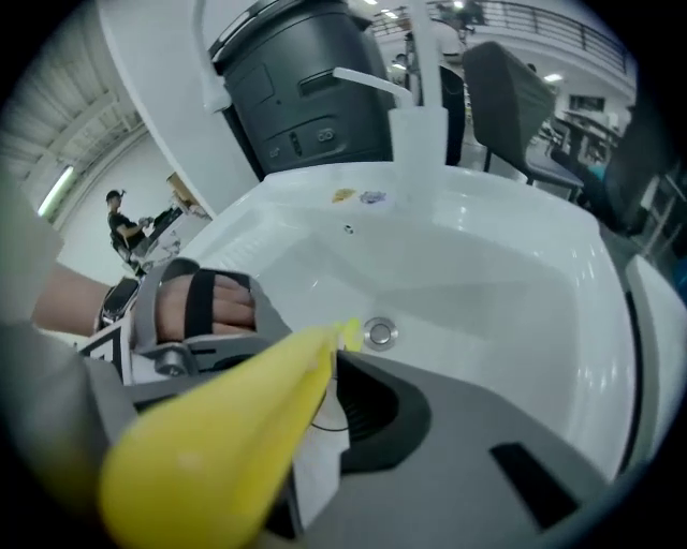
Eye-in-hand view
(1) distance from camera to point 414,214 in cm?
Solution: 17 centimeters
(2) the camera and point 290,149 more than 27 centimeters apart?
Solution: yes
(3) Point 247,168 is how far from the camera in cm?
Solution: 56 centimeters
